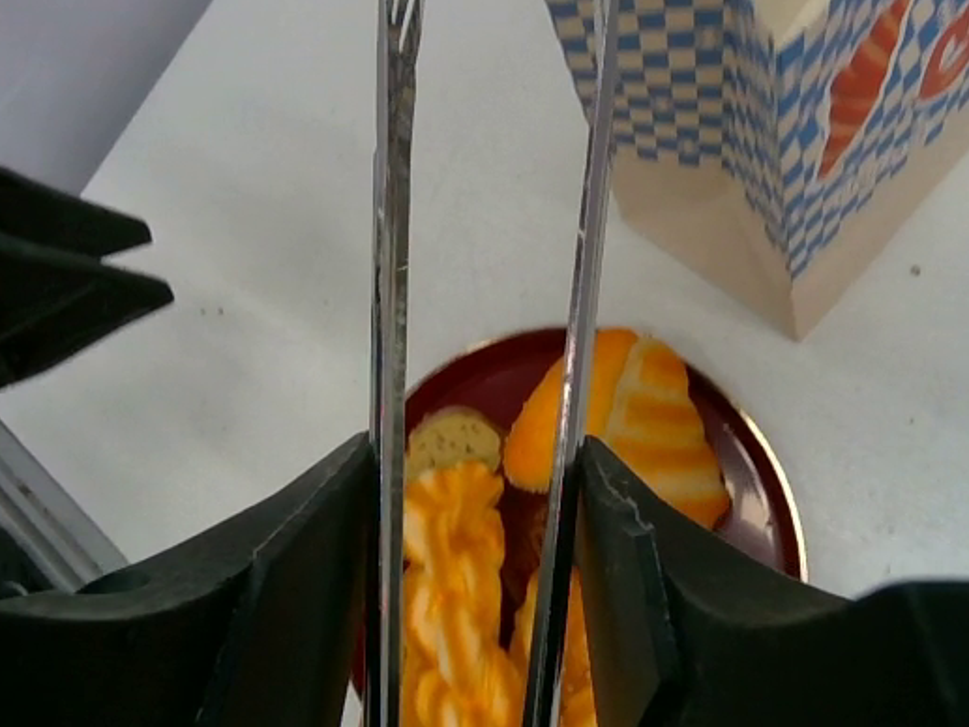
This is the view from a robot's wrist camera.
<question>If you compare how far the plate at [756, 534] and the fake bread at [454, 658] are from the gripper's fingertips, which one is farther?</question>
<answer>the plate</answer>
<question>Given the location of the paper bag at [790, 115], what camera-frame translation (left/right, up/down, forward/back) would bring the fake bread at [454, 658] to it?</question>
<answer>right 12.8 cm, up 24.6 cm, back 14.1 cm</answer>
